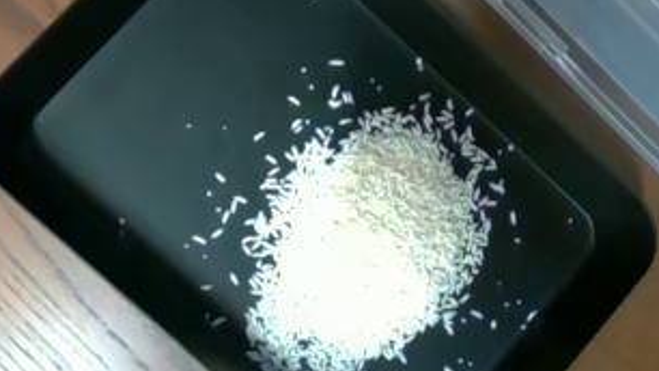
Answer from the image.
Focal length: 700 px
### Tell me the distance between the camera and the point at 313,29. Answer in a sentence.
The point at 313,29 sits about 13.8 inches away.

### How far does the camera sit from the point at 496,348? Tell me briefly.
13.9 inches, roughly.

### Tell me how far into the scene the point at 115,132 sits, measured from the camera. Tell me briefly.
About 13.3 inches.

### Using depth, how far is the point at 509,305 from the point at 496,348? Tell me briefly.
Estimated: 0.9 inches.

### What's the camera depth reading for the point at 509,305? Tell me briefly.
14.0 inches.

